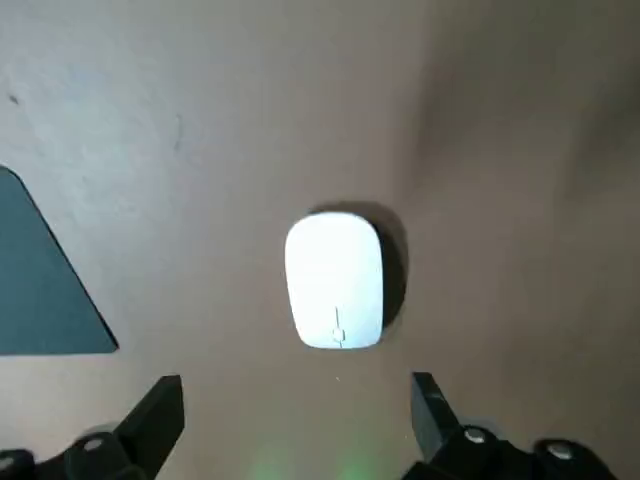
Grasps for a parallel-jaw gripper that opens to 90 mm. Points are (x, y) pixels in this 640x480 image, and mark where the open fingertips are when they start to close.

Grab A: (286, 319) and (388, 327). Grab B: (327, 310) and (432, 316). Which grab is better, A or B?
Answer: A

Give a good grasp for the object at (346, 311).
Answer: [[274, 285], [398, 279]]

